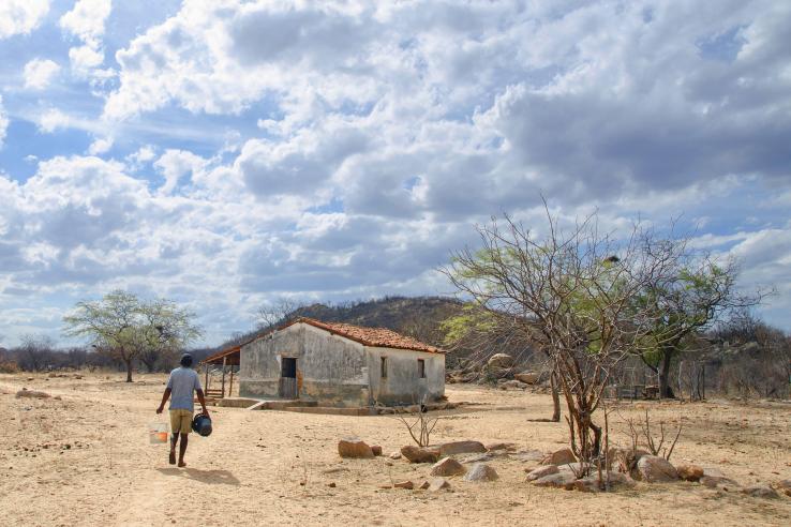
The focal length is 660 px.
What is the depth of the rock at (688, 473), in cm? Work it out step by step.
Edge pixels: (677, 473), (704, 473)
True span ≈ 36.2 cm
Apparent span = 704 − 677 = 27 px
Depth = focal length × true span ÷ apparent span = 660 × 36.2 ÷ 27 = 884.9 cm
